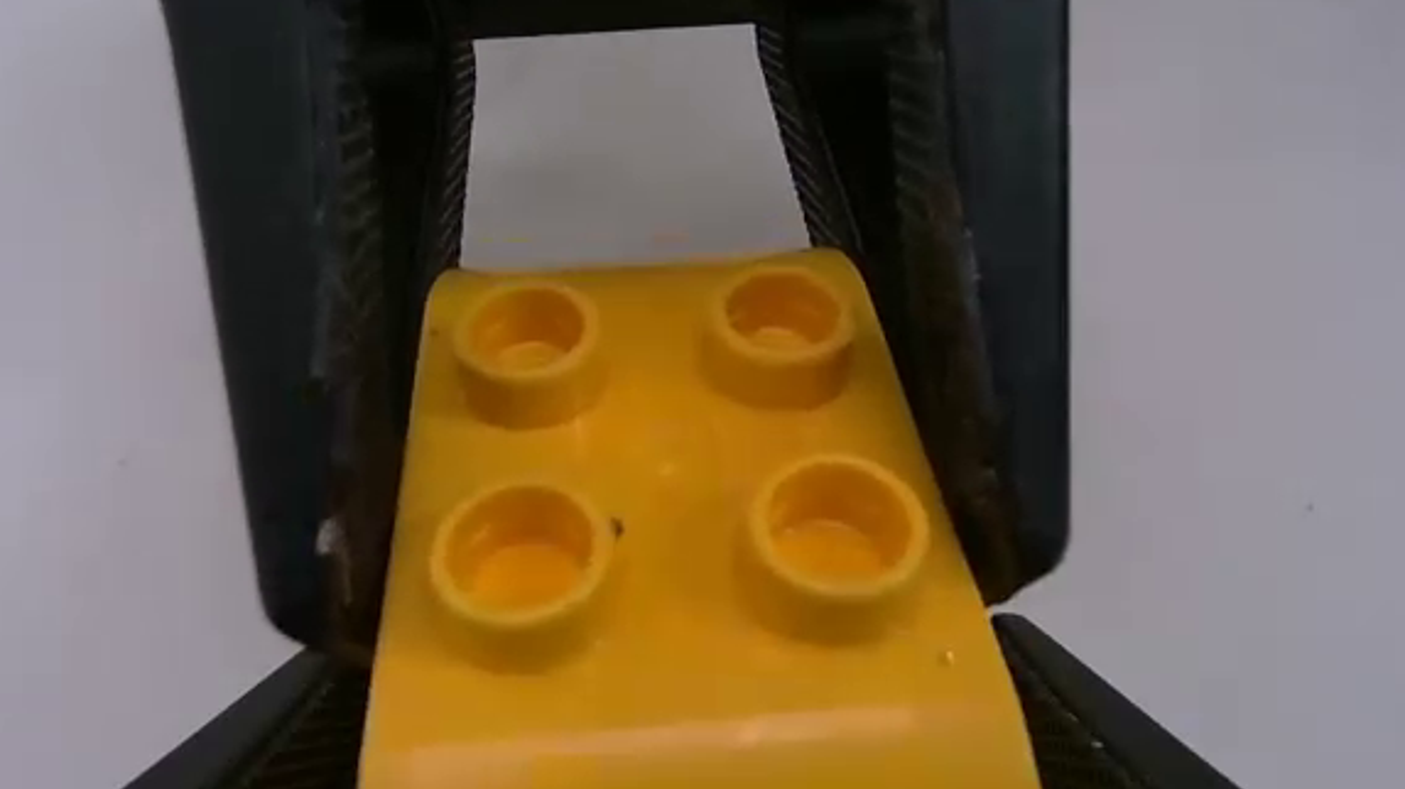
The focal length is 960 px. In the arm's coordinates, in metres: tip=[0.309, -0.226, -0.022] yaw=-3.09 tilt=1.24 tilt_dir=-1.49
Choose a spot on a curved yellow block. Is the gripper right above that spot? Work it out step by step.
Curved yellow block: pixel (651, 471)
Going straight down, the gripper lands at: (675, 677)
Error right in the picture: about 0.002 m
Error up in the picture: about -0.007 m (measured in the arm's xy plane; from this camera angle, the point appears above the landing spot)
Picture right, in the arm's axes = (cos(yaw), sin(yaw)) = (cos(-3.09), sin(-3.09)) = (-0.999, -0.052)
Picture up, in the arm's axes = (-sin(yaw), cos(yaw)) = (0.052, -0.999)
Move = error right * picture right + error up * picture up = 0.002 * (-0.999, -0.052) + (-0.007) * (0.052, -0.999) = (-0.002, 0.007) m
New position = tip + move = (0.309, -0.226) + (-0.002, 0.007) = (0.307, -0.219) m
Distance to move = sqrt((-0.002)^2 + 0.007^2) = 0.007 m
Lined up (within 0.02 m)? 0.007 < 0.02, so yes
